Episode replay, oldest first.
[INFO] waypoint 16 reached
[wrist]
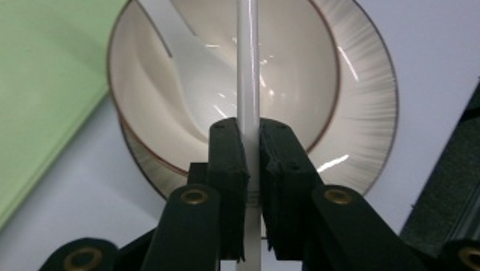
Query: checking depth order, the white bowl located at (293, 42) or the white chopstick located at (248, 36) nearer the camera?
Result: The white chopstick.
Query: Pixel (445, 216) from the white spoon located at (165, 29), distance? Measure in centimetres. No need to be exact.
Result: 107 centimeters.
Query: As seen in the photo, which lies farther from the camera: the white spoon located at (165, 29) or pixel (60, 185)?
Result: Pixel (60, 185).
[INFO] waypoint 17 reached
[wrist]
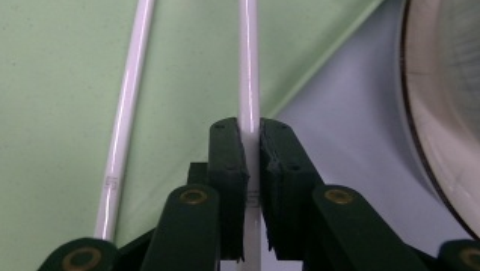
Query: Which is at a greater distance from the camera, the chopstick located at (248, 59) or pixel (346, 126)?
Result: Pixel (346, 126).
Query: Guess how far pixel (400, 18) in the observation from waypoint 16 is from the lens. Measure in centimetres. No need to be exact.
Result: 27 centimeters.
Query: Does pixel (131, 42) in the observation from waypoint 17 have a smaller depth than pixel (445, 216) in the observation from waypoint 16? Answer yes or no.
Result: Yes.
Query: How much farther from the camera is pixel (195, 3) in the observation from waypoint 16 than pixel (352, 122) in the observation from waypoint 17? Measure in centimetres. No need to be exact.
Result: 4 centimeters.
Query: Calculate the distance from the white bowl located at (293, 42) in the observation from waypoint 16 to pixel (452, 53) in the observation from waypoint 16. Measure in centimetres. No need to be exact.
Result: 16 centimeters.
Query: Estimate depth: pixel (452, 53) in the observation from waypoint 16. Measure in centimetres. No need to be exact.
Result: 27 centimeters.
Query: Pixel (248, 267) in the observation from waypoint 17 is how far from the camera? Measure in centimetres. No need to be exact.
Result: 9 centimeters.
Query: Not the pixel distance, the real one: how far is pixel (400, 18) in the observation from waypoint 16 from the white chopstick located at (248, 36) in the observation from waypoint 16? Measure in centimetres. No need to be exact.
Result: 23 centimeters.
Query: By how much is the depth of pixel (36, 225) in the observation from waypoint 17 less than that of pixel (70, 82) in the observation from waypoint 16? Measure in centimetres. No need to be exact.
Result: 8 centimeters.
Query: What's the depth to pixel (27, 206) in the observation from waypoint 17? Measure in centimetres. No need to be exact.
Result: 13 centimeters.
